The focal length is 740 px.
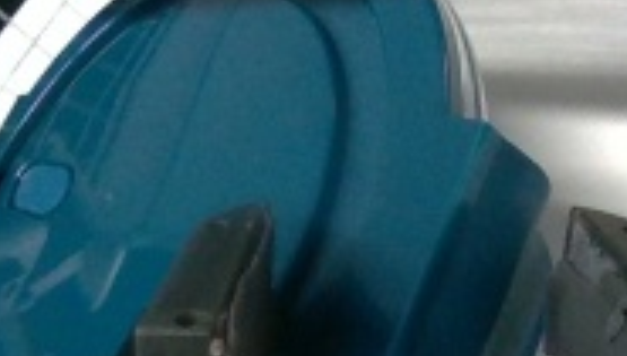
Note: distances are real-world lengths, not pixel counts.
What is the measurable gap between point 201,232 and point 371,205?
25mm

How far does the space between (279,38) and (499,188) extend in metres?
0.074

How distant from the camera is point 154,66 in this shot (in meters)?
0.184

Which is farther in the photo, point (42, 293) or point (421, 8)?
point (42, 293)

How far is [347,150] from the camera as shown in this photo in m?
0.117

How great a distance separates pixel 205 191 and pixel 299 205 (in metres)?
0.036

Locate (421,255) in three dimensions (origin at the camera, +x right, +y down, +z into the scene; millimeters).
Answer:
(14, 10, 93)

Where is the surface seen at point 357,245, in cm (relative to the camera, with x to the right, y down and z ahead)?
(0.6, 0.9, 10.0)

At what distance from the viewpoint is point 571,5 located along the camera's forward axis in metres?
0.210

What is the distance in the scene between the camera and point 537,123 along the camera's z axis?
0.191 m

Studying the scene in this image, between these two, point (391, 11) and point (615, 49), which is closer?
point (391, 11)

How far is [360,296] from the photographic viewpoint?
3.75 inches

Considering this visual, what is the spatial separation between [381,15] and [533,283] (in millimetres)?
54

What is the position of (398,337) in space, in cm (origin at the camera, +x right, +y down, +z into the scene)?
(1.1, 2.0, 9.0)

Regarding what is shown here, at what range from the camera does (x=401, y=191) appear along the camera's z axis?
0.100 m

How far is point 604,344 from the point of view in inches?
3.42

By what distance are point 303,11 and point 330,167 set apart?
5.1 centimetres

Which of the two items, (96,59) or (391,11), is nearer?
(391,11)

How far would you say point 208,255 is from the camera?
8.7 centimetres

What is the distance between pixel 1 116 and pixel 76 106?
0.282 meters

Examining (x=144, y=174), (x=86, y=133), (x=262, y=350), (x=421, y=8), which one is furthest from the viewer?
(x=86, y=133)

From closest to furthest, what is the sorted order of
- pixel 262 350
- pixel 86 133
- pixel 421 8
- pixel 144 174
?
pixel 262 350 → pixel 421 8 → pixel 144 174 → pixel 86 133

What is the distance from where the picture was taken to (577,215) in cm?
10.1
